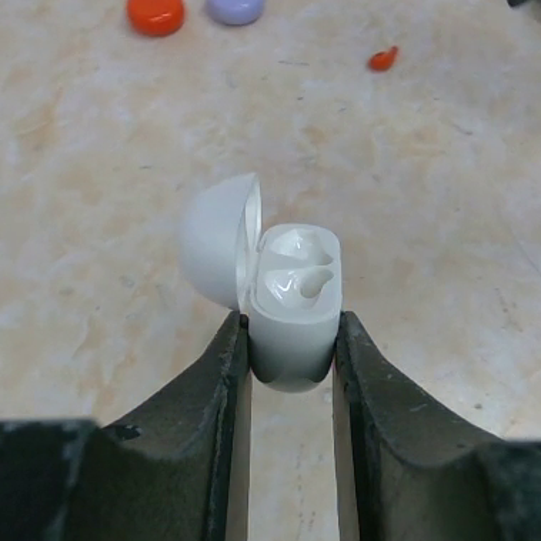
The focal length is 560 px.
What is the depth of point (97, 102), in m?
0.430
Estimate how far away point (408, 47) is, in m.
0.473
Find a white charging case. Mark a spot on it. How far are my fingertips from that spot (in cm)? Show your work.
Where the fingertips would meet: at (296, 326), depth ≈ 14.9 cm
White charging case: at (280, 279), depth ≈ 12.4 cm
Ahead = object depth - fingertip depth = 12.4 - 14.9 = -2.5 cm
Right of the fingertips ≈ -0.4 cm
Down from the fingertips ≈ -1.4 cm
Distance = sqrt(ahead^2 + right^2 + down^2) = sqrt((-2.5)^2 + (-0.4)^2 + (-1.4)^2) = 2.9 cm
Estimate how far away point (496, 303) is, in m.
0.363
